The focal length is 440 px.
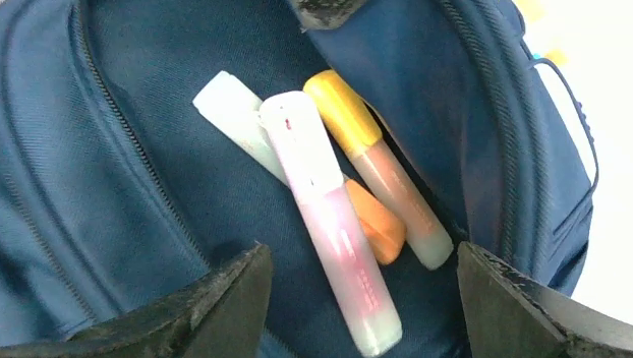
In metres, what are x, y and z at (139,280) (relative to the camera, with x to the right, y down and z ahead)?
(-0.061, 0.035, 0.159)

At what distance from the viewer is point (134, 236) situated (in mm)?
162

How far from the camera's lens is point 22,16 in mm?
171

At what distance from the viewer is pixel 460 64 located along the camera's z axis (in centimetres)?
13.5

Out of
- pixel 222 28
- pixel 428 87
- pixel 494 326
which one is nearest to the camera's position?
pixel 494 326

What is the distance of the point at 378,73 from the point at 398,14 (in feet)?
0.094

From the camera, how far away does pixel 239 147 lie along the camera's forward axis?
19.5cm

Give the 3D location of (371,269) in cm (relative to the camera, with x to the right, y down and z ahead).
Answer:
(2.4, 3.8, 18.3)

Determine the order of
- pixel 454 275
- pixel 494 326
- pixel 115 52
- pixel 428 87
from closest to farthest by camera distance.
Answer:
pixel 494 326 → pixel 428 87 → pixel 115 52 → pixel 454 275

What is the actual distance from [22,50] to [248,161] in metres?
0.087

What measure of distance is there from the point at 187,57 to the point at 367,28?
81 millimetres

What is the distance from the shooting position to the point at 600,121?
1.759 feet

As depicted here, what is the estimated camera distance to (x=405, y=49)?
6.07 inches

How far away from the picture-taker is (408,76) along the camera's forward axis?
16.3cm

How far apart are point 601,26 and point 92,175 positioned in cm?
58.4

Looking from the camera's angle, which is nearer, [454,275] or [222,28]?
[222,28]

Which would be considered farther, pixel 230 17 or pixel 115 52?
pixel 230 17

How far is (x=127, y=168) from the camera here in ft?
0.545

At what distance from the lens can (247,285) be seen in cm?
12.6

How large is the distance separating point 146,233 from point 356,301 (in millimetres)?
85

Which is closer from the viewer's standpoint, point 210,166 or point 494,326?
point 494,326

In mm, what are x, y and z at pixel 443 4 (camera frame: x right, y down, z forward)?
(37, -51, 128)

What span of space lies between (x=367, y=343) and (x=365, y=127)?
99 millimetres
